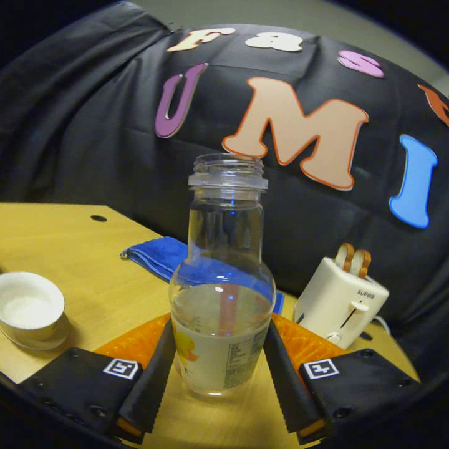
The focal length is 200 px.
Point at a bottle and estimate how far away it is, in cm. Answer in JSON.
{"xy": [221, 287], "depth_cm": 9.2}
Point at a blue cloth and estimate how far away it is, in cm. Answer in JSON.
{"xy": [158, 254], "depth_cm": 42.8}
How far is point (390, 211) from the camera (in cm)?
39.1
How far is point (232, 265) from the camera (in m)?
0.096
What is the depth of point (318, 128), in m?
0.430
